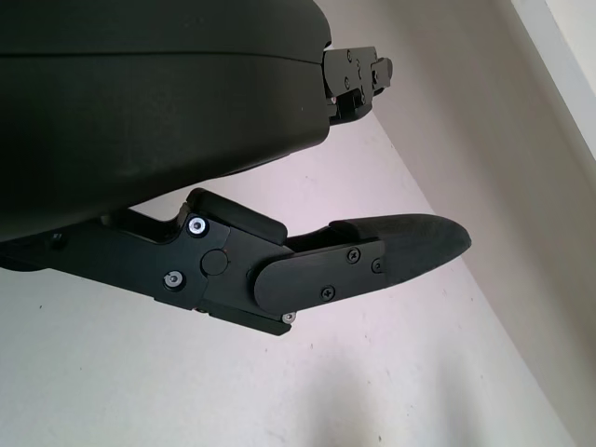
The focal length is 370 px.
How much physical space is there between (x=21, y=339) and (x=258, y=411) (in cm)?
11.2

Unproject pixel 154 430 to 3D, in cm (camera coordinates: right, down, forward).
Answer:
(-5.6, 8.3, 14.3)

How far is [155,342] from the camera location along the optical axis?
158mm

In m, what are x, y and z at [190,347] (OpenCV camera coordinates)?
(-0.050, 0.060, 0.170)

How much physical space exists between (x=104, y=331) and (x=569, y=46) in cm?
43.4

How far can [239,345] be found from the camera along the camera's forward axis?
19.4 cm

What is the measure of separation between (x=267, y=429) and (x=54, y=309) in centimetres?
11.6

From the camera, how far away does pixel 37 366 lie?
4.93 inches

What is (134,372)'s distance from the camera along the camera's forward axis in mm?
147

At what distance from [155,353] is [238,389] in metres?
0.05

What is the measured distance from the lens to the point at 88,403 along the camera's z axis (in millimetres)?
132

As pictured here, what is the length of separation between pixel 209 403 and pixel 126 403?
38mm

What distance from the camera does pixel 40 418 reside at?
0.396 feet

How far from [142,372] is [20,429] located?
0.137 feet

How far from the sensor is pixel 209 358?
6.91 inches

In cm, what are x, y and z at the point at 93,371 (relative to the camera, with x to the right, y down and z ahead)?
(-7.7, 5.7, 13.7)

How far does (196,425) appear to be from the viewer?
0.16 metres

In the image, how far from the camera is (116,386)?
14.0cm
